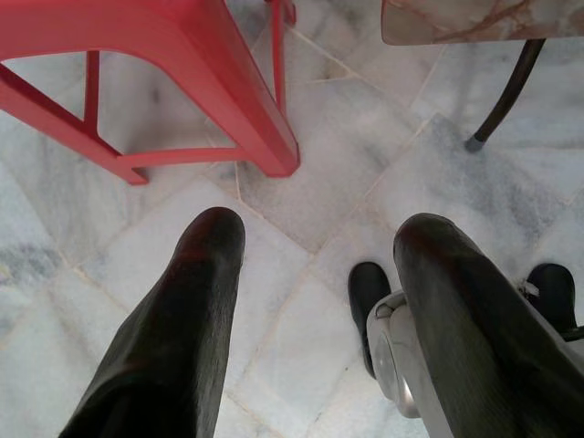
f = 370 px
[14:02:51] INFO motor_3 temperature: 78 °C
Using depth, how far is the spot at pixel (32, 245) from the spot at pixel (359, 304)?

649 millimeters

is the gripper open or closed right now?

it's open, with a wide gap between the two fingers.

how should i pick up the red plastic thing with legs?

grip one leg firmly and lift slowly

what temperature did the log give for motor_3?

the log says motor_3 was at 78 °c.

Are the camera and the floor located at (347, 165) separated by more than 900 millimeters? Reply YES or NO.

NO

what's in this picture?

two dark gripper fingers are over a pale marble-look tiled floor, with a red plastic piece of furniture at the top left, part of a patterned surface with a dark curved leg at the top right, and a shiny metal object with black parts at the lower right.

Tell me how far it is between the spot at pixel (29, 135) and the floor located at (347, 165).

649 millimeters

